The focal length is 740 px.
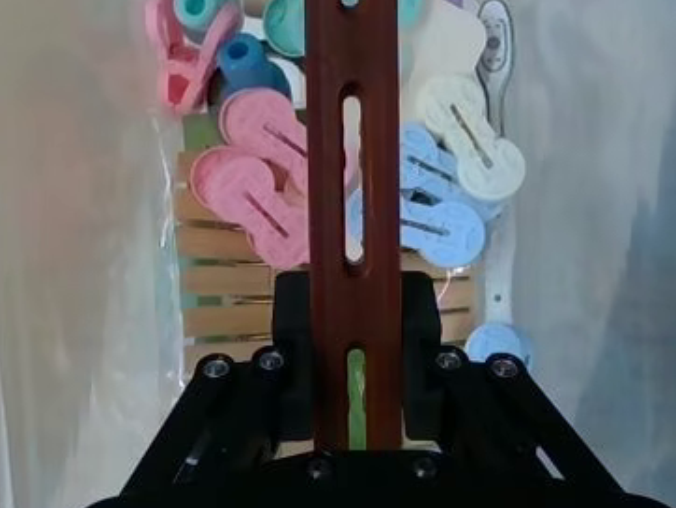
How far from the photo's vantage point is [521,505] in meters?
0.12

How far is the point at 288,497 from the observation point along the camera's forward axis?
0.12 meters

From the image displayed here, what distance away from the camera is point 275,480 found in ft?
0.40

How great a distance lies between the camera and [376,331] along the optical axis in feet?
0.52
